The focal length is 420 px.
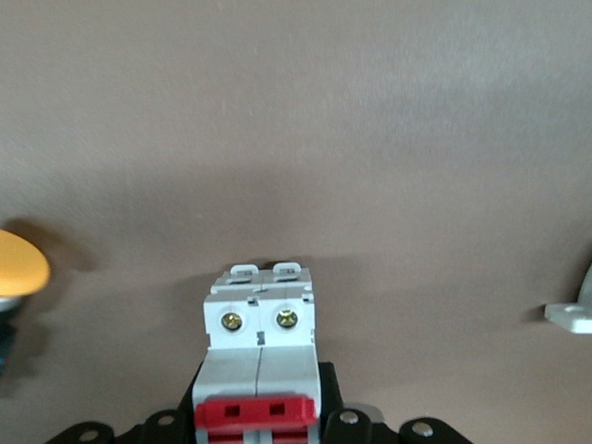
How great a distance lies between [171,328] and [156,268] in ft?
0.091

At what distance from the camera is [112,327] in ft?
0.591

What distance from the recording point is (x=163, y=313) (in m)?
0.180

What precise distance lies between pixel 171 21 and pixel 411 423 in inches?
6.36

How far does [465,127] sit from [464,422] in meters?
0.136

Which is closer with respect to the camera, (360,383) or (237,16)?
(237,16)

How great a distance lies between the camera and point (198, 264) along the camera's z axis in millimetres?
177

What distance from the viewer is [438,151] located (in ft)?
0.564

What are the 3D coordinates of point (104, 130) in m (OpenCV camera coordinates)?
(-0.077, -0.037, 0.167)

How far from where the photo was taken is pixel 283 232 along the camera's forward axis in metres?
0.176

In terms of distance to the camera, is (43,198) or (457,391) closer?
(43,198)

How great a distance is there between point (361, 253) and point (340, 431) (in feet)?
0.273

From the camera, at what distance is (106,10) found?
0.522ft

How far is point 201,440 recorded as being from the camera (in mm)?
114

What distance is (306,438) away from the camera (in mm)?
116

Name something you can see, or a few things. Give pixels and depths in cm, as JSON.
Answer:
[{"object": "circuit breaker", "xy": [260, 349], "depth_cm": 13.4}]

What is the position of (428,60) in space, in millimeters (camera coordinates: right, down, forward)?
(53, -64, 166)
